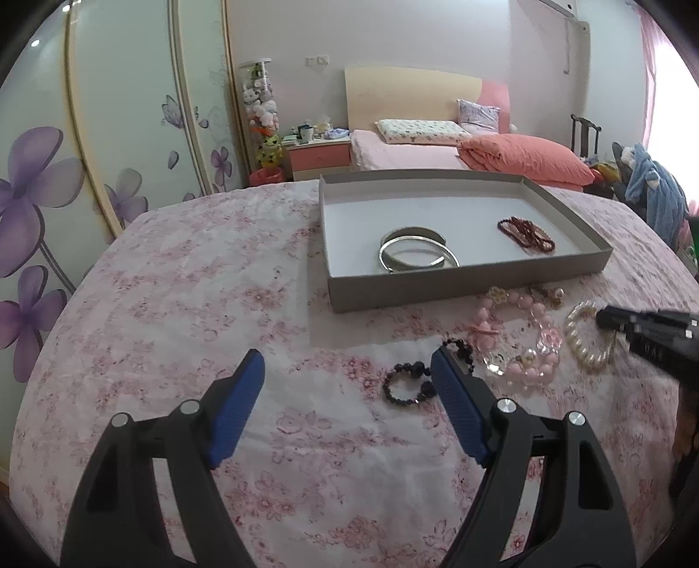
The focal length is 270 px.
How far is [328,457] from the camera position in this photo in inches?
4.84

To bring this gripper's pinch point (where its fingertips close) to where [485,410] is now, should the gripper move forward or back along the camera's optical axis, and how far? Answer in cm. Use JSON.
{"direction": "back", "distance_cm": 6.0}

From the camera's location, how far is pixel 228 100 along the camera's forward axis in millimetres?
1521

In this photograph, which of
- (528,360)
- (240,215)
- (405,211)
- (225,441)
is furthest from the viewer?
(240,215)

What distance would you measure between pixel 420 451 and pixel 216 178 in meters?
1.767

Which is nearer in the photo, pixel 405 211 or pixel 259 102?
pixel 405 211

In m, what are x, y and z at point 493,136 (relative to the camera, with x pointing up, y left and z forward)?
(0.809, -0.790, 1.137)

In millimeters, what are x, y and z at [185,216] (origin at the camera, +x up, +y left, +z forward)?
(106, 254, 355)

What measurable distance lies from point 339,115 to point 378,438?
7.412ft

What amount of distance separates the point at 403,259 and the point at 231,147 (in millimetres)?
1973

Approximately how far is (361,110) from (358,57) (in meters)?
0.484

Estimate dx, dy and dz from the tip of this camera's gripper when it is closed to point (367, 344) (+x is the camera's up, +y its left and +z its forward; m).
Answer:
(-0.005, -0.013, 0.048)

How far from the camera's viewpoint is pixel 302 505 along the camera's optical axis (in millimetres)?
102

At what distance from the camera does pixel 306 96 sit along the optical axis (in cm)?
172.8

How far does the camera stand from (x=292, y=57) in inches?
58.45

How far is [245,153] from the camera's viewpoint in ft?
6.317

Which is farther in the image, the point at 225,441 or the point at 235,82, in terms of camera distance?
the point at 235,82

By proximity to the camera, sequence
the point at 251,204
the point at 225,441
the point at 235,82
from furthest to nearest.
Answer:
the point at 235,82, the point at 251,204, the point at 225,441

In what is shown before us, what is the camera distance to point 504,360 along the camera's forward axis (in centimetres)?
15.8

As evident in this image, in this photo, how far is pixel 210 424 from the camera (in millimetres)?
66

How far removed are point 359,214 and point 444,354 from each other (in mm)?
230

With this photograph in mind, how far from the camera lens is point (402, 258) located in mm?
239

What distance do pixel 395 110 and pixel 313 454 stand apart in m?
2.272

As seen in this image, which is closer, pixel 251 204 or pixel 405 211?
pixel 405 211

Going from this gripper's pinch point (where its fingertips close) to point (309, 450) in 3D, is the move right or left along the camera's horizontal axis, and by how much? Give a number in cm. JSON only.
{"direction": "left", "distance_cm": 2.1}

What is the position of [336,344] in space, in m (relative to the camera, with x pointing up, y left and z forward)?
(-0.040, 0.008, 0.179)

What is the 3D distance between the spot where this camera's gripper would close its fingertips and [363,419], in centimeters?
4.3
